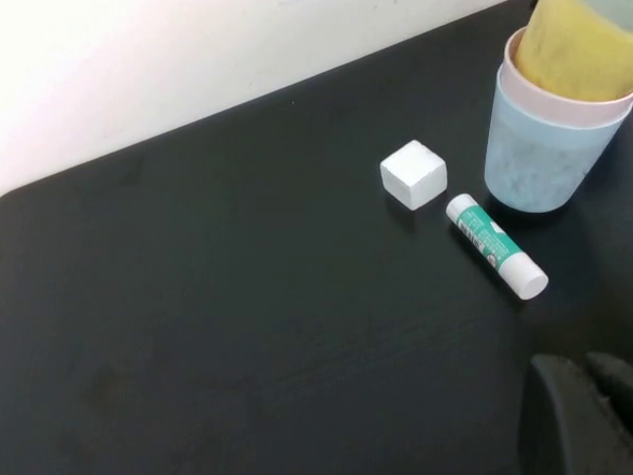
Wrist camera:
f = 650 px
Does the point at (302, 154) lie beyond 9.5 inches of the camera? Reply YES or NO.
YES
Let me know the depth of the point at (235, 142). [inches]
Roughly 22.7 inches
In this picture, how far from the camera is the point at (373, 134) in inches?
Roughly 21.4 inches
How much more distant from the viewpoint is the point at (89, 307) than the point at (270, 391) in inches?
Roughly 3.1 inches
What's the range from the camera to the point at (603, 317) in inches?
Roughly 15.2 inches
From this vantage point, how far off is the point at (321, 232) in inches?
Roughly 18.9 inches
